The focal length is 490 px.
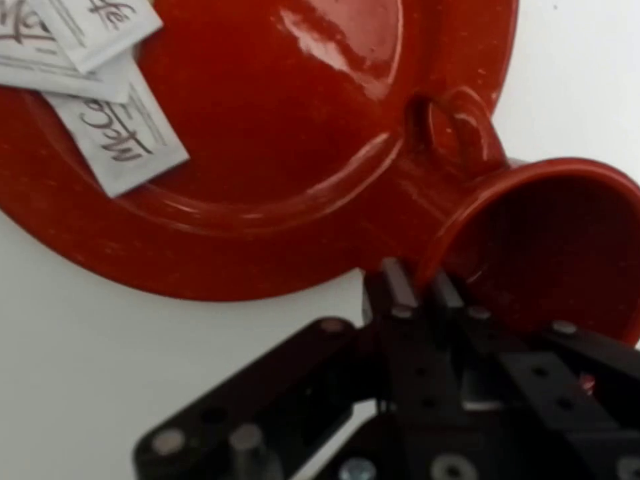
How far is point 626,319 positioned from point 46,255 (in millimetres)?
261

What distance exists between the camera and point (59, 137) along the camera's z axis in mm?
221

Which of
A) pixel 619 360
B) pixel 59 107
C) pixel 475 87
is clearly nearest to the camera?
pixel 619 360

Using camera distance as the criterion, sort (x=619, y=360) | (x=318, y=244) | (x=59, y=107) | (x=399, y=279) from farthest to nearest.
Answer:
(x=318, y=244) > (x=59, y=107) > (x=399, y=279) > (x=619, y=360)

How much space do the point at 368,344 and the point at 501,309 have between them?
122 millimetres

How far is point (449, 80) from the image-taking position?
24.2cm

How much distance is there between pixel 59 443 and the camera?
0.952 feet

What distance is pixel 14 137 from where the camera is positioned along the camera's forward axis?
21.1 centimetres

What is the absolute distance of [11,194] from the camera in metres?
0.215

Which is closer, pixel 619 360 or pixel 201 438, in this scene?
pixel 201 438

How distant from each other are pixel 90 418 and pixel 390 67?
261 millimetres

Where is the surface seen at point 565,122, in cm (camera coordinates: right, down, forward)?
(14.3, -6.8, 28.4)

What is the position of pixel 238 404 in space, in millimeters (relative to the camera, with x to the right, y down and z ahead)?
(-16, 32, 95)

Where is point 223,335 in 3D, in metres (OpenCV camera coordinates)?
(-0.057, 0.056, 0.289)

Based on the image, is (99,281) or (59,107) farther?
(99,281)

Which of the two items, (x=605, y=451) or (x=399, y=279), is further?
(x=399, y=279)

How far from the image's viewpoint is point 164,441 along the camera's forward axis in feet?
0.281

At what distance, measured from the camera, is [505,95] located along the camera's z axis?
271mm

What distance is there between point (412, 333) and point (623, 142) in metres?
0.254

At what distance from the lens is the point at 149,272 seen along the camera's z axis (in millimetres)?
250

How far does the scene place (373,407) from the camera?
1.066 ft

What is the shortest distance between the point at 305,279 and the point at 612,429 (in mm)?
198

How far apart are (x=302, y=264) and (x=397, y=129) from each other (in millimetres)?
88
